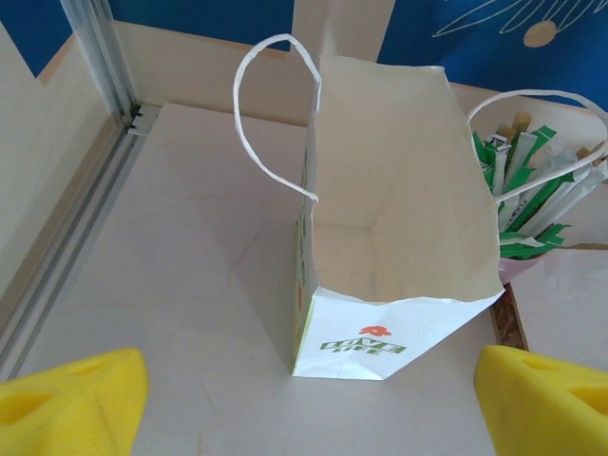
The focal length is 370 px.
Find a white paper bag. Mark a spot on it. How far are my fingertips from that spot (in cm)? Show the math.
Where the fingertips would meet: at (310, 366), depth ≈ 9.4 cm
White paper bag: at (397, 239), depth ≈ 42.9 cm
Forward = object depth - fingertip depth = 42.9 - 9.4 = 33.5 cm
Right of the fingertips ≈ 10.5 cm
Down from the fingertips ≈ -2.1 cm
Straight-line distance = √(forward² + right² + down²) = √(33.5² + 10.5² + (-2.1)²) = 35.2 cm
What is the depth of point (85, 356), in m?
0.411
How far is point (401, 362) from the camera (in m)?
0.360
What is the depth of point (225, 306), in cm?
45.9
